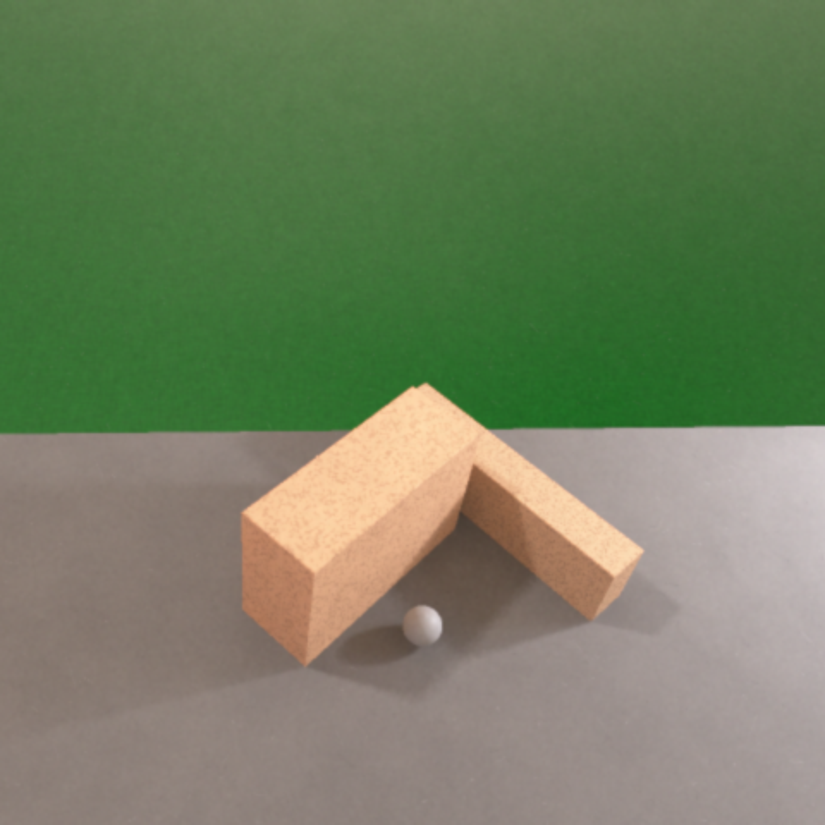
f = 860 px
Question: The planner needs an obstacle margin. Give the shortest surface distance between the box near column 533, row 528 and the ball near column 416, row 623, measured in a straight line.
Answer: 10 centimeters.

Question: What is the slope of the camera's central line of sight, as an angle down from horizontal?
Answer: 44°.

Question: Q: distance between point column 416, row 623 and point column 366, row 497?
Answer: 11 centimeters.

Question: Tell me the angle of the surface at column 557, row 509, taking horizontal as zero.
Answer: 0°.

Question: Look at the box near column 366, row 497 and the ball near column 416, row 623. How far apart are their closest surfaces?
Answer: 3 centimeters.

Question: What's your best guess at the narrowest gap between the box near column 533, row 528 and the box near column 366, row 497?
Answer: 2 centimeters.

